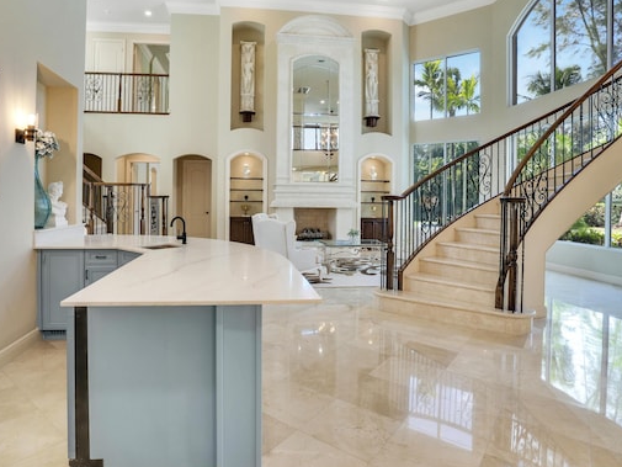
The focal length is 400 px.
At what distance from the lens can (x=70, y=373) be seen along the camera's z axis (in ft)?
5.96

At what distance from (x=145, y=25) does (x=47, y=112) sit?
728 centimetres

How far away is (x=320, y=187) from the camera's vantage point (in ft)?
31.7

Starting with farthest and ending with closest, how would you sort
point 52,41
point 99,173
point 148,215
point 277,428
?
point 99,173
point 148,215
point 52,41
point 277,428

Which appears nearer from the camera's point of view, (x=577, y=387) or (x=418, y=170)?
(x=577, y=387)

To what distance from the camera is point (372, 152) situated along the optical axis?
10.1m

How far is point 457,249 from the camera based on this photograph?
5.55 m

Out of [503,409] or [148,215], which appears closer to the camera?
[503,409]

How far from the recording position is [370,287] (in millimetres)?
6400

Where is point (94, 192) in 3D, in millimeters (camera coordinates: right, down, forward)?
(-3744, -702, 6687)

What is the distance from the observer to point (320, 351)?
3.67 m

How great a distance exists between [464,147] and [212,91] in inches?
244

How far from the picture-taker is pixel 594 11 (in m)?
7.30

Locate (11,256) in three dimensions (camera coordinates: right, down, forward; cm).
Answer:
(-249, 19, 318)

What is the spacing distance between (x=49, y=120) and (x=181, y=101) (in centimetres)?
549

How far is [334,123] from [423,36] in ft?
10.9

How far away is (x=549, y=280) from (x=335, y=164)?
4931 mm

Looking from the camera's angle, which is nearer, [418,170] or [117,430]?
[117,430]

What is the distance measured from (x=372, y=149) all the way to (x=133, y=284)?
8.89m

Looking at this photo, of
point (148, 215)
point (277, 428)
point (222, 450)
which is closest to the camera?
point (222, 450)

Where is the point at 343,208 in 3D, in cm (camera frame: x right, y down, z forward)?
(74, -59, 977)

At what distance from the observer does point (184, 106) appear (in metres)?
9.37

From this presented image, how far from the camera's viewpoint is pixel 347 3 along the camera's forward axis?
31.7ft
